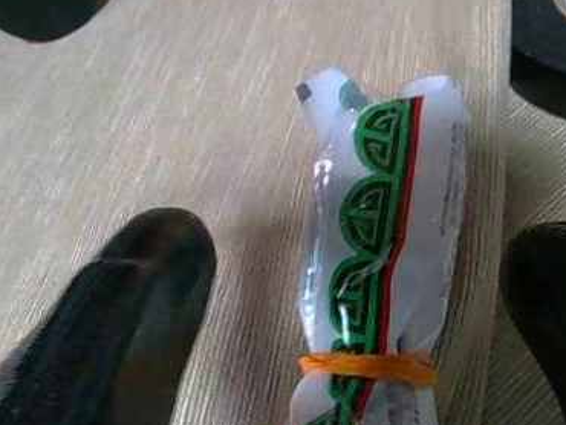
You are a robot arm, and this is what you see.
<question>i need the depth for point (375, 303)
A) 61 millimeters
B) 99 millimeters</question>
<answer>B) 99 millimeters</answer>
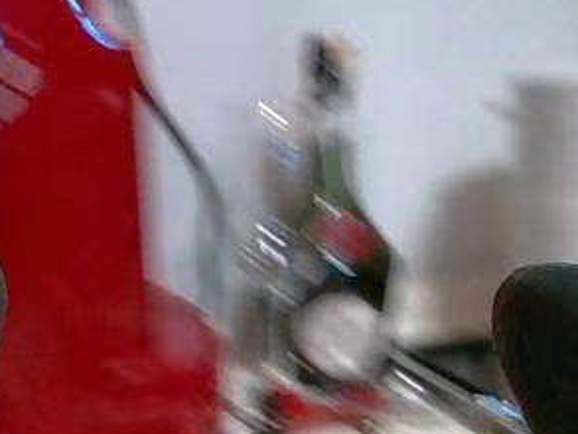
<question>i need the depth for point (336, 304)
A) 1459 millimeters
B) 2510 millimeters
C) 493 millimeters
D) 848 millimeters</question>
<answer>C) 493 millimeters</answer>
